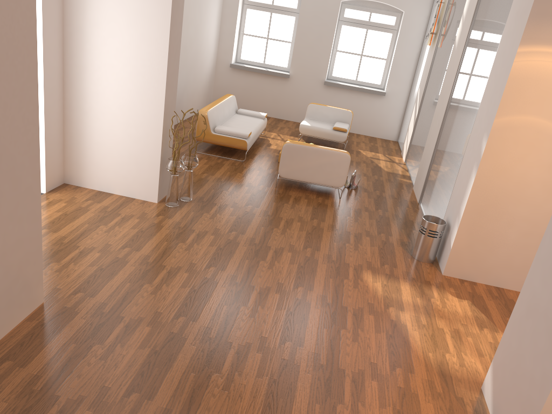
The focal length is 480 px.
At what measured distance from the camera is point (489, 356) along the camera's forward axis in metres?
3.70

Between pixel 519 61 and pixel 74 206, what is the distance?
14.6ft

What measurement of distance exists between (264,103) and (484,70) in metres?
6.36

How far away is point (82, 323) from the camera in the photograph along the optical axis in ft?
10.8

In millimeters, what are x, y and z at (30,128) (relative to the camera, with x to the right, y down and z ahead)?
(-1478, -472, 2878)

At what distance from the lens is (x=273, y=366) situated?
3.19m

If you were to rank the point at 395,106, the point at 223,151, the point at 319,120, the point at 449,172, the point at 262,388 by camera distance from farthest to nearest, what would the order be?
the point at 395,106 > the point at 319,120 > the point at 223,151 > the point at 449,172 > the point at 262,388

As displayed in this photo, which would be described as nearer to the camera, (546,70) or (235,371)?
(235,371)

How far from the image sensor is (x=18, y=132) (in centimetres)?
278

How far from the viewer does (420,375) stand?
335cm

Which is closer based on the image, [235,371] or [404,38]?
[235,371]

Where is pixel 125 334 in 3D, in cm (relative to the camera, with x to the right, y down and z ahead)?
(-103, 87, 325)

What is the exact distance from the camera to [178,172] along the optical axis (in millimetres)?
5189

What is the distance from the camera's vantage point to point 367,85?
34.8ft

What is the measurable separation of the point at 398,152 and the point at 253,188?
174 inches

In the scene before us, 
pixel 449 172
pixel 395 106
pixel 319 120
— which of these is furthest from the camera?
pixel 395 106

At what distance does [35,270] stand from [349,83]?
28.3 feet

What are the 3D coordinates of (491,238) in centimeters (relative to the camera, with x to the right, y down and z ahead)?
(209, 31, 465)

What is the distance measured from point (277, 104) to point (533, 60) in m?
7.10

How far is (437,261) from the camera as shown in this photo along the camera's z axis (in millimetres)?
5148

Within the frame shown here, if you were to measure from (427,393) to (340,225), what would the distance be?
2.65 meters

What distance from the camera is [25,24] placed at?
2642mm

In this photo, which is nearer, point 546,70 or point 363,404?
point 363,404
